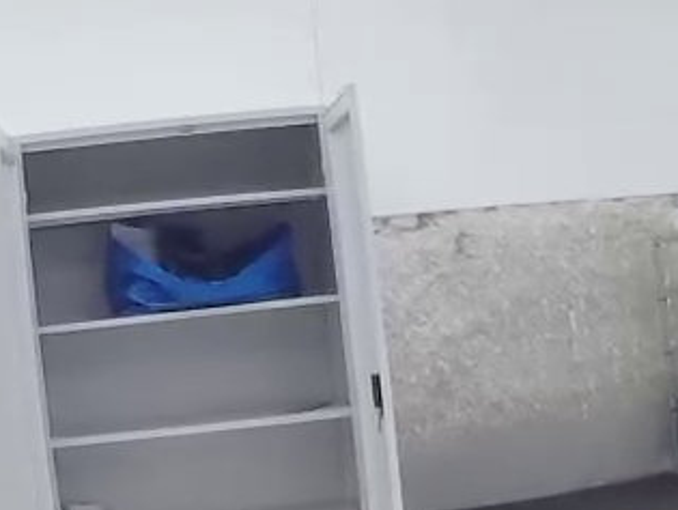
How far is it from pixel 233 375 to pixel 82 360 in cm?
50.9

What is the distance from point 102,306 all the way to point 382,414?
1.121 metres

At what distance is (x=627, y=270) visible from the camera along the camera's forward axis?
4487mm

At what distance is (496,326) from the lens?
14.337 ft

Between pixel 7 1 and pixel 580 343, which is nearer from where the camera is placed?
pixel 7 1

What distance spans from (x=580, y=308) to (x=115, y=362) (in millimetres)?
1757

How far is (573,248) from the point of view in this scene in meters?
4.446

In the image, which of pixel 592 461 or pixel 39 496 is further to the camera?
pixel 592 461

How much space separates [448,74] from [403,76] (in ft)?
0.575

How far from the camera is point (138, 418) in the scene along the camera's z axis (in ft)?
12.813

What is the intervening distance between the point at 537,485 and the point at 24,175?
2.187 metres

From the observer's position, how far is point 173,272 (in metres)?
3.848

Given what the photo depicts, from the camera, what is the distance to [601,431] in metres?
4.426

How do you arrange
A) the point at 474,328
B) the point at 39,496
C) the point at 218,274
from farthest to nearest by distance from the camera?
the point at 474,328
the point at 218,274
the point at 39,496

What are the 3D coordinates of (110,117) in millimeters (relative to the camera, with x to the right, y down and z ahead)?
(-772, -477, 3976)

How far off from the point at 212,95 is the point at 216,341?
33.37 inches

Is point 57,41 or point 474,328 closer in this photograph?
point 57,41

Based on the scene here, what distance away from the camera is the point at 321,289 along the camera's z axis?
4024mm

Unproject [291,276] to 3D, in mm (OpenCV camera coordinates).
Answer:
(-155, 71, 3892)

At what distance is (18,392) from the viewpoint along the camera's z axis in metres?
3.512

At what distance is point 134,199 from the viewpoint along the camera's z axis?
3906 millimetres

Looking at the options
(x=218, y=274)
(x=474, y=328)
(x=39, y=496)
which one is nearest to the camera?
(x=39, y=496)

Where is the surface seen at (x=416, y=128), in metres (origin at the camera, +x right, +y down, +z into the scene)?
(0.286, -0.468, 4.329)
